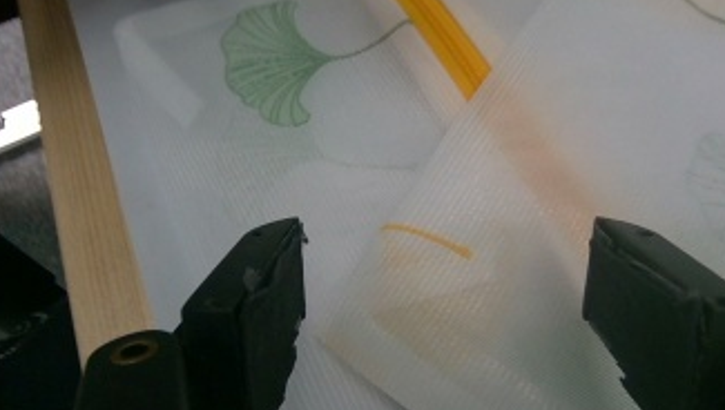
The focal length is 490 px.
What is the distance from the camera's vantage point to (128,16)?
181 mm

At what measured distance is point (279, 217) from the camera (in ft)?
0.453

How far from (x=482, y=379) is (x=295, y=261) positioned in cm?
5.4

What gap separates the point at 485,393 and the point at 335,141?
0.264 feet

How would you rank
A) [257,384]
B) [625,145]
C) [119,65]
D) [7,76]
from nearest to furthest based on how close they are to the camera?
[257,384], [625,145], [119,65], [7,76]

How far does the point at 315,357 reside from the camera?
0.120m

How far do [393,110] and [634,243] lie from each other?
0.274ft

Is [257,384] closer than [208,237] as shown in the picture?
Yes

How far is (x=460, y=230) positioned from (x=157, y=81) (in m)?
0.109

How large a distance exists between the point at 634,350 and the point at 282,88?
0.401ft

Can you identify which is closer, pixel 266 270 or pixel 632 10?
pixel 266 270

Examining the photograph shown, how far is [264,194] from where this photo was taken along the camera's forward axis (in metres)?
0.142

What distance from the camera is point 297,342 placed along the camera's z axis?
122 mm

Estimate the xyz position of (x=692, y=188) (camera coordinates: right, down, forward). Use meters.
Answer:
(0.087, -0.005, 0.120)

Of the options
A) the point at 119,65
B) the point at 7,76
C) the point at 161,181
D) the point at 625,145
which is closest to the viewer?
the point at 625,145

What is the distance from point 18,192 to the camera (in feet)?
3.176

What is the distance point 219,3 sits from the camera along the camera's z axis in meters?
0.175

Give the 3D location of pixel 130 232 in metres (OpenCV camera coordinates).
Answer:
(-0.066, 0.008, 0.145)

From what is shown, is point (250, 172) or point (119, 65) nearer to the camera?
point (250, 172)

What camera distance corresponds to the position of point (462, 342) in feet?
0.378

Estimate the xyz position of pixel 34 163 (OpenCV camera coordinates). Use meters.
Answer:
(-0.628, -0.078, 0.990)

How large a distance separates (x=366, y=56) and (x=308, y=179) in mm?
46

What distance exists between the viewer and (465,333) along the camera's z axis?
0.380 ft
